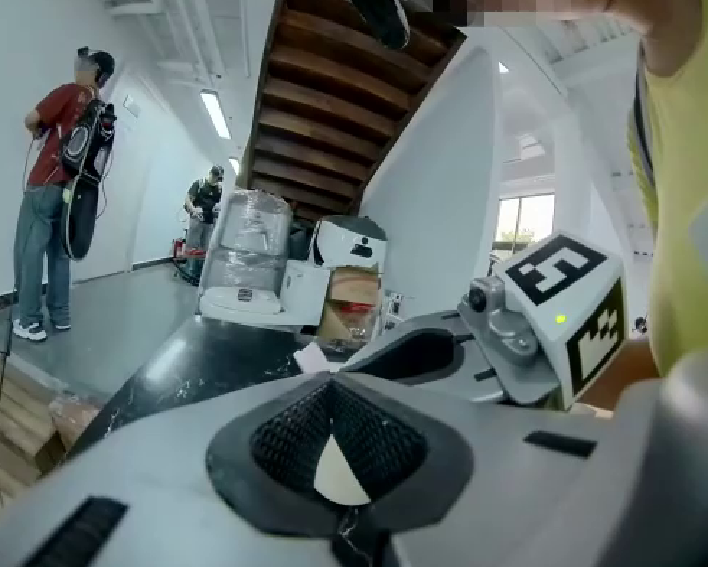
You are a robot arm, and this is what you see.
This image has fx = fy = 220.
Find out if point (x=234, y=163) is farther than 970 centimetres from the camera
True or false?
false

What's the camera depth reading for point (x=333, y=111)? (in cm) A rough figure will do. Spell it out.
one hundred fifty centimetres

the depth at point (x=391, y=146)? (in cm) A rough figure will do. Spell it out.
one hundred eighty-two centimetres

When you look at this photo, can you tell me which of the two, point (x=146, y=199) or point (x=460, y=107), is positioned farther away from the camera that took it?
point (x=146, y=199)

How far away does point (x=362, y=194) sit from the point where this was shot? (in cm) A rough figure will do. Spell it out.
two hundred fifty-eight centimetres

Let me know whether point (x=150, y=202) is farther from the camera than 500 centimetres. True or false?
false

